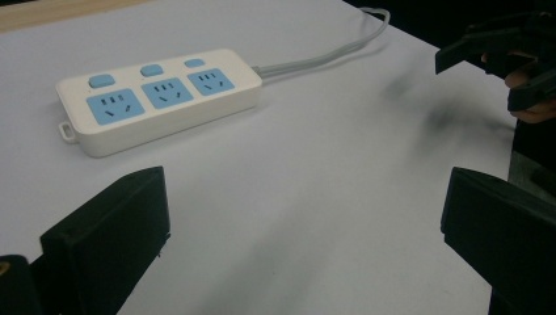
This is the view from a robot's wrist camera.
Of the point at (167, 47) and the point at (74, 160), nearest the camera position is the point at (74, 160).
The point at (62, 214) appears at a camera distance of 19.1 centimeters.
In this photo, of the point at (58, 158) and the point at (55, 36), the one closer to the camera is the point at (58, 158).
